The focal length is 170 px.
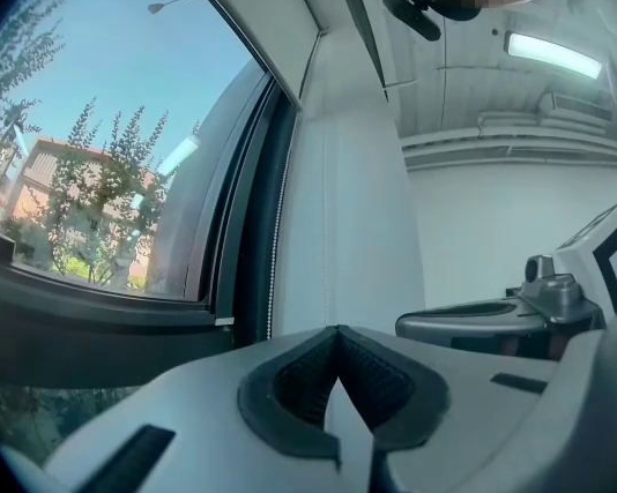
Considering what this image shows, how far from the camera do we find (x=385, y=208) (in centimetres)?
22.8

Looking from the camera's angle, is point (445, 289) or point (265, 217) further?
point (445, 289)

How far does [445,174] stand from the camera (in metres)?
1.496

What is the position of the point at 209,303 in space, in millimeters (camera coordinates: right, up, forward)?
(-148, -83, 241)

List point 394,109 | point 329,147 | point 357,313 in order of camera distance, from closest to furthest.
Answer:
point 357,313
point 329,147
point 394,109

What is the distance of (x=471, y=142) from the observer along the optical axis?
1100mm

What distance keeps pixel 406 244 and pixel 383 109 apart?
0.285 metres

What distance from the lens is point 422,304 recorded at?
17.4cm

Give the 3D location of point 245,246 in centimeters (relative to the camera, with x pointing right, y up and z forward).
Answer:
(-10.9, 0.0, 29.7)

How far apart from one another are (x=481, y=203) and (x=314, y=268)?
2036 mm

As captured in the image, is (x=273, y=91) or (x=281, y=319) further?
(x=273, y=91)

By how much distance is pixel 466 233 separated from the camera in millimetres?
1275

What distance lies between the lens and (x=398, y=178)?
0.747 ft

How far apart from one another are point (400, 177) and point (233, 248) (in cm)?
27.9

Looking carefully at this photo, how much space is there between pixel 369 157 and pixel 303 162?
0.454ft

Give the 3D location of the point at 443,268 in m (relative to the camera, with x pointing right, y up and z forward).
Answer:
(1.233, -0.209, 1.321)

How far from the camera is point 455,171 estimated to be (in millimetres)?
1439

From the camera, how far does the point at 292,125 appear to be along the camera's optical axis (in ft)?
1.195

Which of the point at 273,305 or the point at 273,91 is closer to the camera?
the point at 273,305

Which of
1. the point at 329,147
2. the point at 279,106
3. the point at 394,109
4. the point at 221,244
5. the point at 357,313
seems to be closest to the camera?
the point at 357,313

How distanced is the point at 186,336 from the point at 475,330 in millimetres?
298

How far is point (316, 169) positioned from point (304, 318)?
0.263m

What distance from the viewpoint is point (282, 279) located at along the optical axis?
0.288 meters
